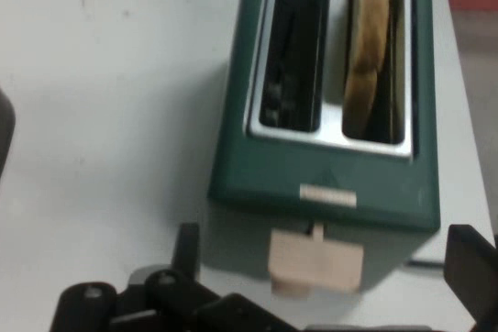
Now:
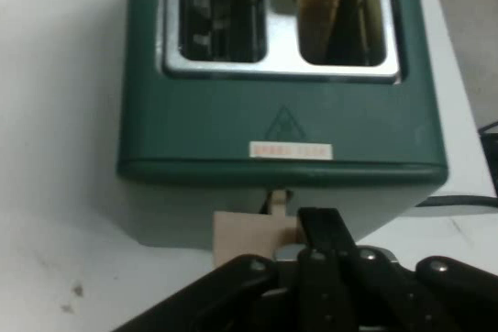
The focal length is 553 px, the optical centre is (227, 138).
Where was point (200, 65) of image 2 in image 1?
[272, 131]
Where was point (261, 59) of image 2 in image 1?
[315, 131]
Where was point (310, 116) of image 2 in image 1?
[344, 175]
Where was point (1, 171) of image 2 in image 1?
[104, 196]
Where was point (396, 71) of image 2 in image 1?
[410, 152]
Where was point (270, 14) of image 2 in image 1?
[324, 102]
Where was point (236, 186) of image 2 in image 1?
[287, 216]
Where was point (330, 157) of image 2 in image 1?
[355, 204]
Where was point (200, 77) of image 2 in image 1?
[271, 139]
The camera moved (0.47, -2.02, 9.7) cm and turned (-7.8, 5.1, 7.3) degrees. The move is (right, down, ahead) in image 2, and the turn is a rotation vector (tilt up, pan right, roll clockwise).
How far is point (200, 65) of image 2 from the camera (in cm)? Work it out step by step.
Same point in image 1: (272, 131)
Lens distortion: small
Without the rotation = (272, 131) rotated by (7.8, -5.1, -7.3) degrees = (217, 53)
Shift in x = 217 - 200 = 17 px
Pixels from centre = 217 - 227 = -10 px
Depth = (focal length · move right - pixels from centre · move ahead) / shift = (553 · 0.47 - (-10) · 9.7) / 17 = (259.91 - (-97)) / 17 = 356.91 / 17 = 21.0 cm
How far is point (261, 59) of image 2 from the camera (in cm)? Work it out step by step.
Same point in image 1: (315, 131)
Lens distortion: small
Without the rotation = (315, 131) rotated by (7.8, -5.1, -7.3) degrees = (260, 48)
Shift in y = 48 - 59 = -11 px
Pixels from centre = 48 - 138 = -90 px
Depth = (focal length · move down - pixels from centre · move ahead) / shift = (553 · (-2.02) - (-90) · 9.7) / (-11) = (-1117.06 - (-873)) / (-11) = -244.06 / (-11) = 22.2 cm
